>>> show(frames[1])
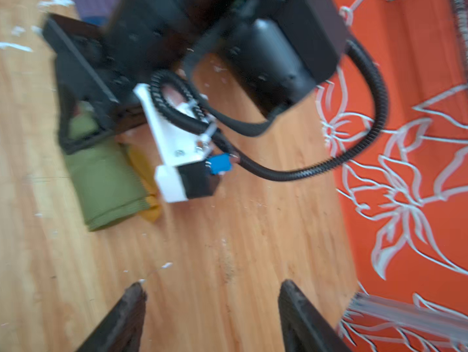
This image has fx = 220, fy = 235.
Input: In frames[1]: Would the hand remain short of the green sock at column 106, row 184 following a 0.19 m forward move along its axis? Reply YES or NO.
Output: NO
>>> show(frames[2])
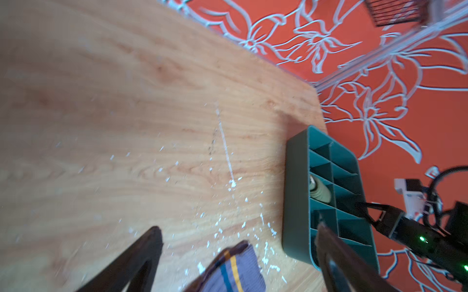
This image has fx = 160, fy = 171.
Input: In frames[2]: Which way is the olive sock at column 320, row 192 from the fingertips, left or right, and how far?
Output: right 0.200 m
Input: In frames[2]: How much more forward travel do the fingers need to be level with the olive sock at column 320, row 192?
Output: 0.234 m
